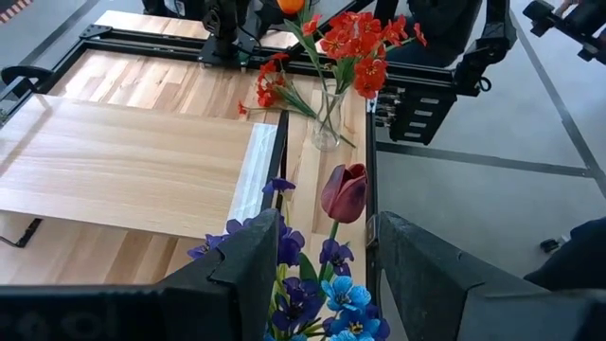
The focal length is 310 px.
**Report the distance the dark red bloom at (344, 192) lies ahead of the fingertips along the gripper's heading.**
The forward offset of the dark red bloom at (344, 192) from the gripper's fingertips along the gripper's pointing direction is 11.1 cm.

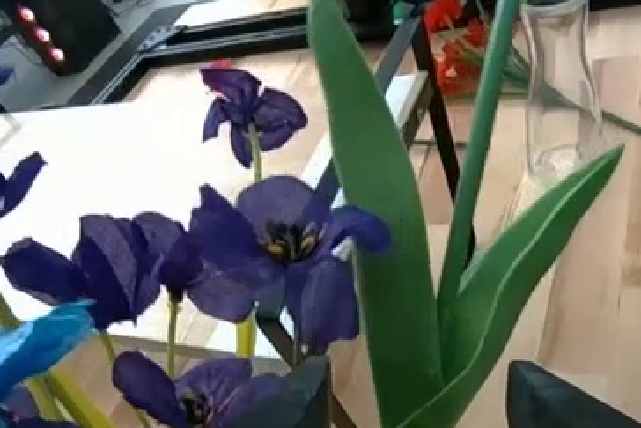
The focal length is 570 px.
**Report the distance the flower at (268, 110) lies ahead of the fingertips along the gripper's heading.**
The forward offset of the flower at (268, 110) from the gripper's fingertips along the gripper's pointing direction is 7.4 cm.

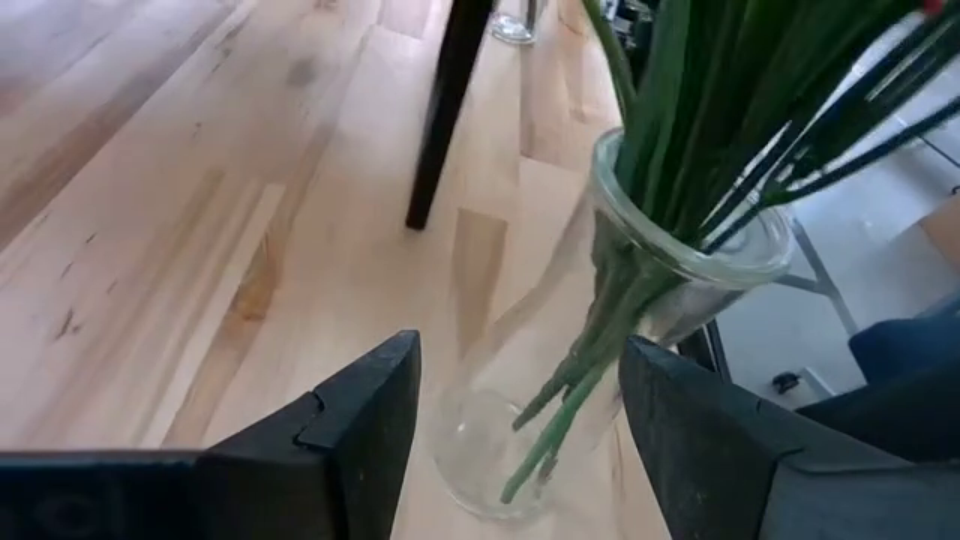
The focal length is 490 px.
**Report the distance the vase at (564, 410) lies ahead of the fingertips along the gripper's heading.**
The forward offset of the vase at (564, 410) from the gripper's fingertips along the gripper's pointing direction is 3.5 cm.

